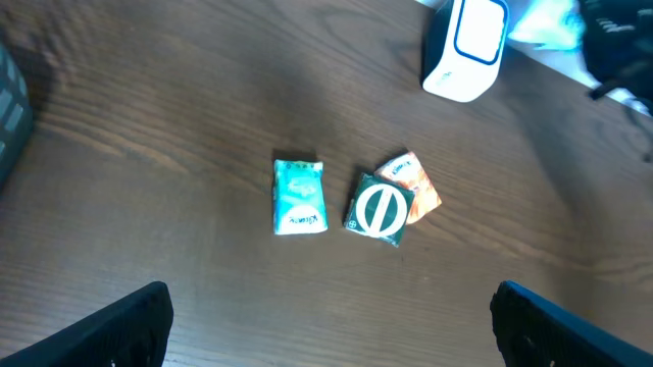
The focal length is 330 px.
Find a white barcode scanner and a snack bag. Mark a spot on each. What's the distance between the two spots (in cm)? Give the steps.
White barcode scanner: at (465, 36), depth ≈ 41.6 cm
Snack bag: at (402, 171), depth ≈ 38.9 cm
Gap across the image ≈ 19.3 cm
Depth gap = 41.6 - 38.9 = 2.7 cm
Total distance = sqrt(gap across the image^2 + depth gap^2) = sqrt(19.3^2 + 2.7^2) = 19.5 cm
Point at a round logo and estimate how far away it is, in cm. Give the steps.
Pixel: (391, 194)
Edge pixels: (381, 184), (381, 236)
Span in the image = 236 - 184 = 52 px
True span ≈ 5.6 cm
Distance = focal length * true span / span in the image = 330 * 5.6 / 52 = 35.5 cm
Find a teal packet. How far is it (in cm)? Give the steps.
Pixel: (300, 209)
Edge pixels: (300, 161), (300, 232)
Span in the image = 232 - 161 = 71 px
True span ≈ 7.2 cm
Distance = focal length * true span / span in the image = 330 * 7.2 / 71 = 33.5 cm
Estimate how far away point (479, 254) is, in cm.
43.6
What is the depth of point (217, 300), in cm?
31.6
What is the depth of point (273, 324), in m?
0.33
